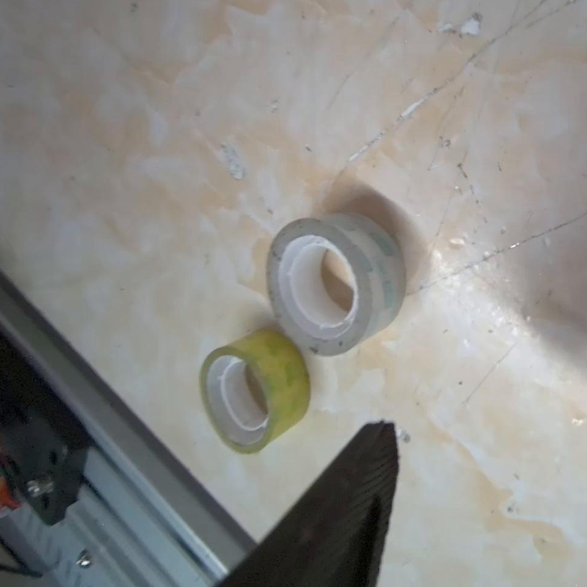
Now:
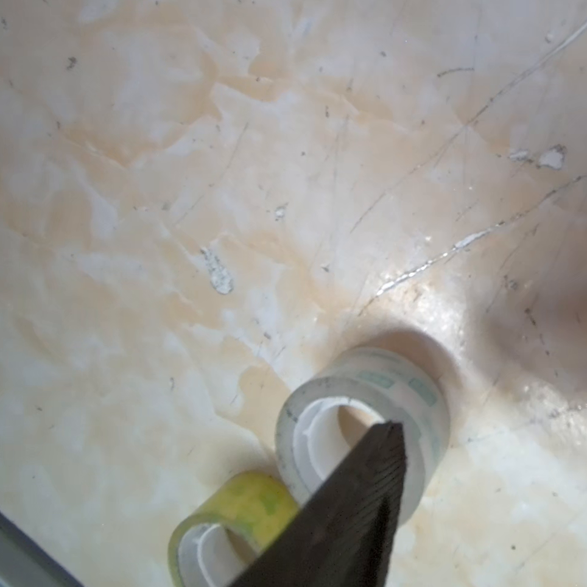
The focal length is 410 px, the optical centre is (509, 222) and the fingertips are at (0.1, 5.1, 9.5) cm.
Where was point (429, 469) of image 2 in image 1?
[388, 315]
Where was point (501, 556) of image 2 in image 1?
[451, 392]
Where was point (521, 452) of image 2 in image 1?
[462, 295]
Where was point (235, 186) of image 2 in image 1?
[243, 89]
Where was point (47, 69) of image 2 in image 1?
[118, 16]
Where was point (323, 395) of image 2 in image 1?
[299, 235]
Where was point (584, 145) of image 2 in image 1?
[495, 10]
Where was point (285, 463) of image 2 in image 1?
[280, 311]
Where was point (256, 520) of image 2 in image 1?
[260, 356]
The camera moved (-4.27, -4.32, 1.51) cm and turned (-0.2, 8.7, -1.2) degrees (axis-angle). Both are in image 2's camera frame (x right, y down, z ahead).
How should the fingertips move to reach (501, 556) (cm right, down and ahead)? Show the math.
In image 1: (451, 392)
Lens distortion: small
Without the rotation = (451, 392) rotated by (0.2, -8.7, 1.2) degrees = (382, 394)
Shift in y = 394 − 556 = -162 px
Pixels from centre = 394 − 222 = 172 px
Depth = (focal length × move down − pixels from centre × move ahead) / shift = (410 × (-4.32) − 172 × 1.51) / (-162) = (-1771.2 − 259.72) / (-162) = -2030.92 / (-162) = 12.5 cm
Right of the camera ≈ -0.2 cm
Down from the camera ≈ 9.5 cm
From the fingertips = (right, down, depth) − fingertips = (-0.2, 9.5, 12.5) − (0.1, 5.1, 9.5) = (-0.3, 4.4, 3.0) cm
Between the fingers? no
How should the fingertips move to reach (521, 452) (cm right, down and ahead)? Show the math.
In image 1: (462, 295)
Lens distortion: small
Without the rotation = (462, 295) rotated by (0.2, -8.7, 1.2) degrees = (396, 294)
Shift in y = 294 − 452 = -158 px
Pixels from centre = 294 − 222 = 72 px
Depth = (focal length × move down − pixels from centre × move ahead) / shift = (410 × (-4.32) − 72 × 1.51) / (-158) = (-1771.2 − 108.72) / (-158) = -1879.92 / (-158) = 11.9 cm
Right of the camera ≈ 0.4 cm
Down from the camera ≈ 6.2 cm
From the fingertips = (right, down, depth) − fingertips = (0.4, 6.2, 11.9) − (0.1, 5.1, 9.5) = (0.3, 1.1, 2.4) cm
Between the fingers? no
